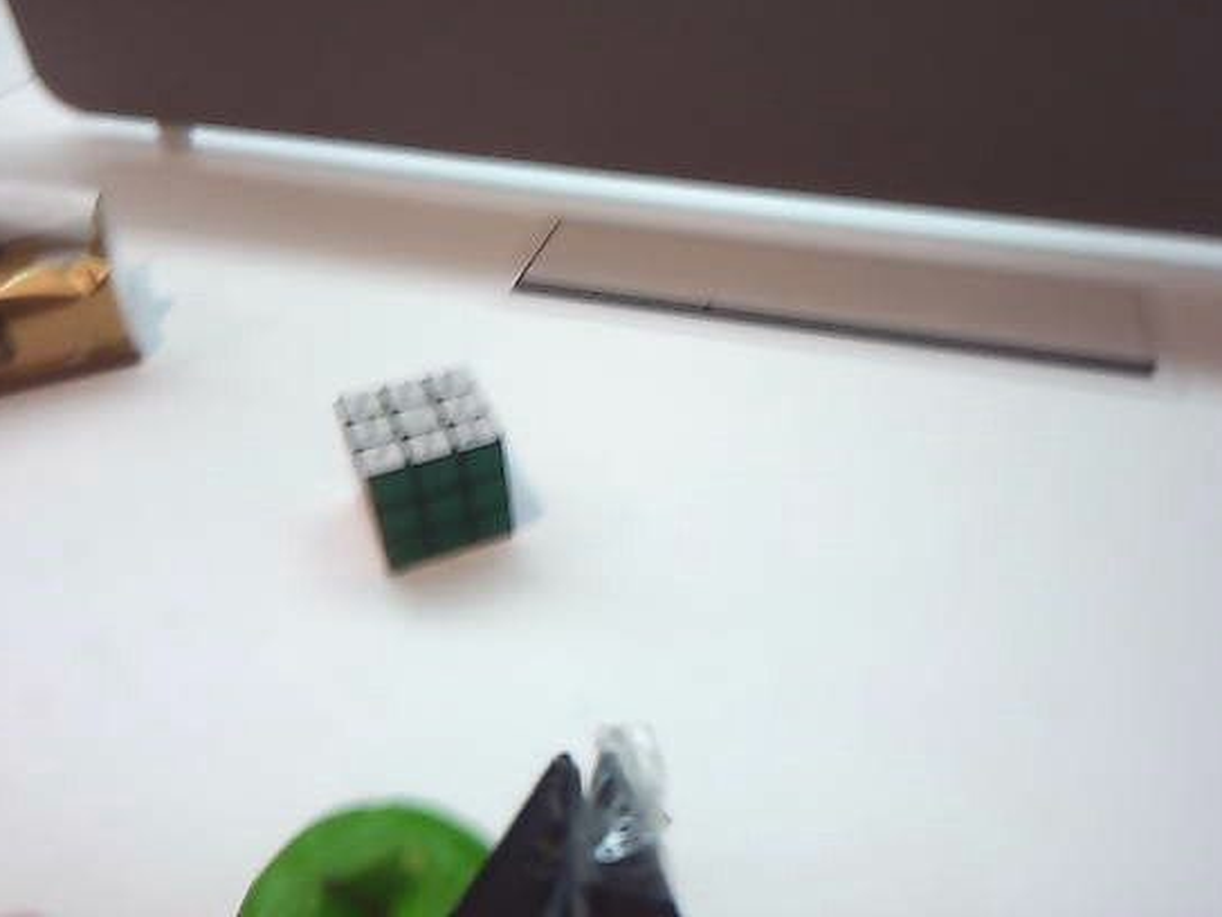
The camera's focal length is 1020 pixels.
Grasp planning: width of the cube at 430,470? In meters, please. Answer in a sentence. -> In reality, the cube at 430,470 is 0.058 meters wide.
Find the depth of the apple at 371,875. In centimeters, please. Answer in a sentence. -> In camera coordinates, the apple at 371,875 has a depth of 26.3 centimeters.
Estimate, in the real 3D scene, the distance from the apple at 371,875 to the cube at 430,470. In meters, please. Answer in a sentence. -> The Euclidean distance from the apple at 371,875 to the cube at 430,470 measures 0.178 meters.
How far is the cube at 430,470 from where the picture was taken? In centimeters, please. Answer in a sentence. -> The cube at 430,470 appears at a camera distance of 41.5 centimeters.
